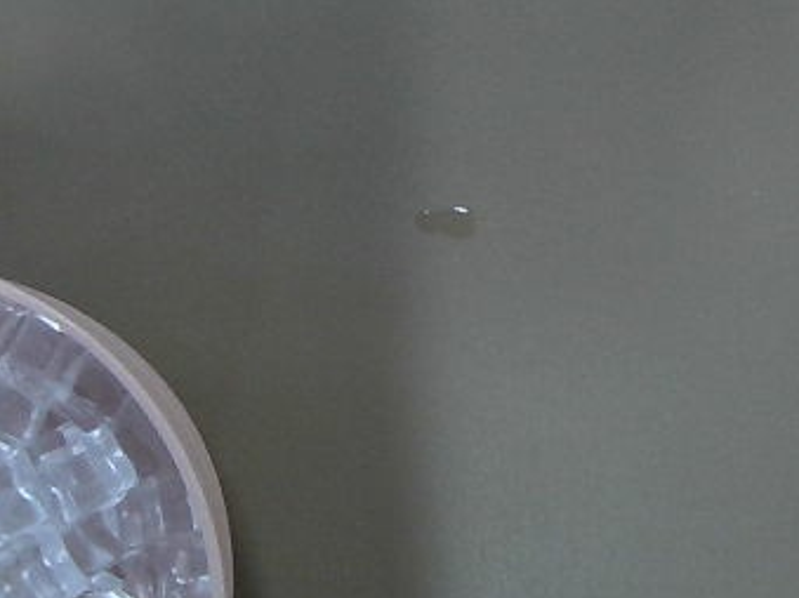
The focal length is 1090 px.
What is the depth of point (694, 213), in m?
0.385
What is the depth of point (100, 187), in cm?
39.8
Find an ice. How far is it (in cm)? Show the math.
Position in the image: (86, 472)
Edge pixels: (66, 428), (105, 506)
Apparent size = sqrt((105 - 66)^2 + (506 - 428)^2) = 87 px
Physical size: about 2.7 cm
Distance = focal length * physical size / apparent size = 1090 * 2.7 / 87 = 33.8 cm
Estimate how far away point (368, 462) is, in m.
0.393
